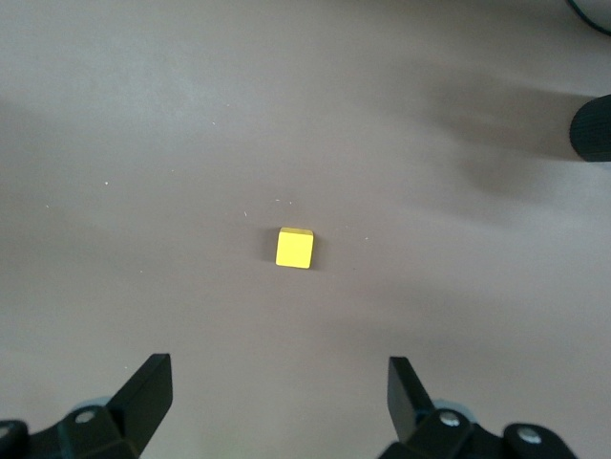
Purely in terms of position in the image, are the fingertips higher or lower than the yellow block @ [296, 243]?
Lower.
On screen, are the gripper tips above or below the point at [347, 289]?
Below.
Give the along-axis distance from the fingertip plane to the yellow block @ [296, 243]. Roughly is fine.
37 centimetres.
